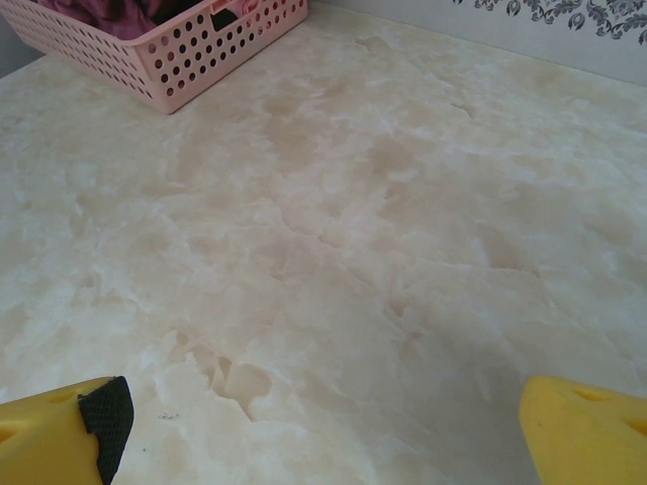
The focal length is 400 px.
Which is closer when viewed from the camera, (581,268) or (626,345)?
(626,345)

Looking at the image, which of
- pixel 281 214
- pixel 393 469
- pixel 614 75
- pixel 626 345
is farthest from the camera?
pixel 614 75

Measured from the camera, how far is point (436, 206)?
0.31 m

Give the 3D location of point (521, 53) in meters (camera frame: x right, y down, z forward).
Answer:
(0.208, -0.204, 0.415)

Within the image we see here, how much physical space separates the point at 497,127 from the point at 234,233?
249 millimetres

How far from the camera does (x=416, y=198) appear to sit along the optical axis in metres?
0.32

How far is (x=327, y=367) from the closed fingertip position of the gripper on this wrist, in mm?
155

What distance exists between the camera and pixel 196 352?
0.26m

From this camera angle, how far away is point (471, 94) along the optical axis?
385 millimetres

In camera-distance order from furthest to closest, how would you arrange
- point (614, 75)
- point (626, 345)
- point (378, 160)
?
1. point (614, 75)
2. point (378, 160)
3. point (626, 345)

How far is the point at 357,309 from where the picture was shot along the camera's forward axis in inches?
10.42

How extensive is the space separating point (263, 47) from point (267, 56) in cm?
1.4

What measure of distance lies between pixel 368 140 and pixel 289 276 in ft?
0.50

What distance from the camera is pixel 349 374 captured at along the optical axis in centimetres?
24.0

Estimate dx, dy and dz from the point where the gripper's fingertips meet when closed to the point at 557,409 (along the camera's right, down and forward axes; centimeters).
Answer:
(4.7, -0.2, -1.3)

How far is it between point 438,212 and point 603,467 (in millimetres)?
249

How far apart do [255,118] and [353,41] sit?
16.6 cm

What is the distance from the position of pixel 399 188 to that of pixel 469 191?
55mm

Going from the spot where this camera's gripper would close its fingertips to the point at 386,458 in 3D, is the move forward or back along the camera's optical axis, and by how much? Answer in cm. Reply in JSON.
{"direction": "forward", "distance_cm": 11.9}

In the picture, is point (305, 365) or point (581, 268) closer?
point (305, 365)

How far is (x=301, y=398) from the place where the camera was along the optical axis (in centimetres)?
23.4

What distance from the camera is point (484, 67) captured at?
1.340 ft

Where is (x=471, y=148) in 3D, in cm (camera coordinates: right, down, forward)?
(12.8, -8.5, 34.3)

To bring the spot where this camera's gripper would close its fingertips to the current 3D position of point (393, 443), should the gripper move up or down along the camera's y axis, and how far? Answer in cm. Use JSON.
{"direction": "down", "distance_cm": 7.2}

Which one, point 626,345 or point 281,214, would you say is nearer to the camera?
point 626,345

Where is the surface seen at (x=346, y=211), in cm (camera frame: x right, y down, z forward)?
(1.8, -2.8, 31.4)

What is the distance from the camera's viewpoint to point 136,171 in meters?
0.37
